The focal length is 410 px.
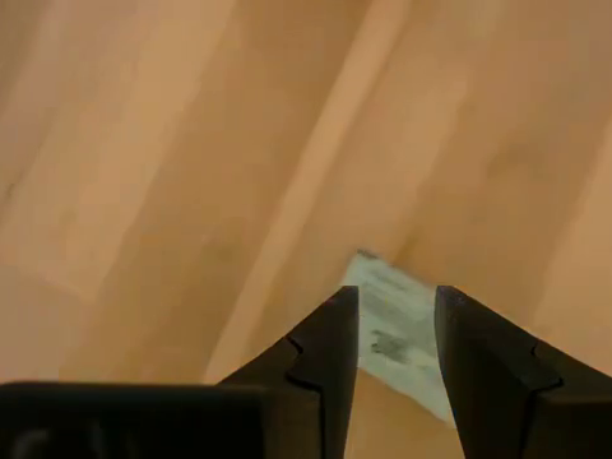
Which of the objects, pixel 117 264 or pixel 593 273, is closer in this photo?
pixel 593 273

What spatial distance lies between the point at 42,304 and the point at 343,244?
109 mm

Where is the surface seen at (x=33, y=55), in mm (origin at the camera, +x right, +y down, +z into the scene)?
(-101, -65, 164)

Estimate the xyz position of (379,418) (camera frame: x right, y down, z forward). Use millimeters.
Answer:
(24, 62, 133)

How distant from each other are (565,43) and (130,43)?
155 millimetres

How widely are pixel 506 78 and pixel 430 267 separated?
0.070m

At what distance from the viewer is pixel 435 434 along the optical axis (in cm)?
12.9

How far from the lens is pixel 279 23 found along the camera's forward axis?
0.491 feet

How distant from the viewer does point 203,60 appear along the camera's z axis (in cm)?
15.3

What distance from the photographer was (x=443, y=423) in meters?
0.129

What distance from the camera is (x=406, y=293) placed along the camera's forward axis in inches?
5.30

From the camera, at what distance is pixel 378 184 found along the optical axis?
0.139m

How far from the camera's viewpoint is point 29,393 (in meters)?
0.039

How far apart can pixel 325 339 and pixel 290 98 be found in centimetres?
9.9

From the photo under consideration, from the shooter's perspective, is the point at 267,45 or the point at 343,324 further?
the point at 267,45

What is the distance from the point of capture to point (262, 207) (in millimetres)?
145

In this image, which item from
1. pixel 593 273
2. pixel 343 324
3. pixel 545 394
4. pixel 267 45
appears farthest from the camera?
pixel 267 45

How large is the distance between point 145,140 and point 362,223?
83mm

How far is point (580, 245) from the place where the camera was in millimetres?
127

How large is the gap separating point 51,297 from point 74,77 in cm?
8.1

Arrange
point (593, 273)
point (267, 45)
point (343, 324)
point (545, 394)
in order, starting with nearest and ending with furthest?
point (545, 394), point (343, 324), point (593, 273), point (267, 45)

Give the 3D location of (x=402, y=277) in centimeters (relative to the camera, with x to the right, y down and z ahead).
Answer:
(3.2, 1.6, 13.5)

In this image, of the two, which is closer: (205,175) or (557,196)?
(557,196)
